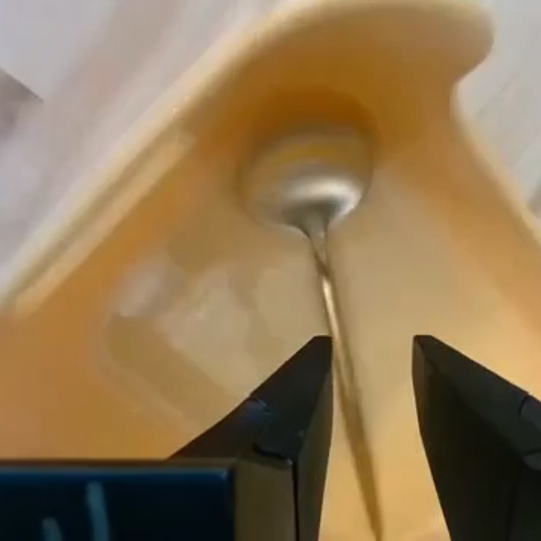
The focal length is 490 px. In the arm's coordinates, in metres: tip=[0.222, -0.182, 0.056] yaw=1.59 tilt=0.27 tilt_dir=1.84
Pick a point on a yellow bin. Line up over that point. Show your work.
Yellow bin: pixel (134, 325)
Going straight down, the gripper lands at: (312, 278)
Error right in the picture: about -0.060 m
Error up in the picture: about -0.012 m
Picture right, in the arm's axes = (cos(yaw), sin(yaw)) = (cos(1.59), sin(1.59)) = (-0.019, 1.000)
Picture up, in the arm's axes = (-sin(yaw), cos(yaw)) = (-1.000, -0.019)
Move = error right * picture right + error up * picture up = -0.060 * (-0.019, 1.000) + (-0.012) * (-1.000, -0.019) = (0.013, -0.060) m
Target = tip + move = (0.222, -0.182) + (0.013, -0.060) = (0.235, -0.242) m
Distance to move = sqrt(0.013^2 + (-0.060)^2) = 0.061 m
Lined up before the move (within 0.02 m)? 0.061 >= 0.02, so no
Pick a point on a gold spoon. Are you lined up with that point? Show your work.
Gold spoon: pixel (308, 175)
Going straight down, the gripper lands at: (312, 278)
Error right in the picture: about -0.003 m
Error up in the picture: about 0.037 m
Picture right, in the arm's axes = (cos(yaw), sin(yaw)) = (cos(1.59), sin(1.59)) = (-0.019, 1.000)
Picture up, in the arm's axes = (-sin(yaw), cos(yaw)) = (-1.000, -0.019)
Move = error right * picture right + error up * picture up = -0.003 * (-0.019, 1.000) + 0.037 * (-1.000, -0.019) = (-0.037, -0.004) m
Target = tip + move = (0.222, -0.182) + (-0.037, -0.004) = (0.185, -0.186) m
Distance to move = sqrt((-0.037)^2 + (-0.004)^2) = 0.037 m
Lined up (within 0.02 m)? 0.037 >= 0.02, so no
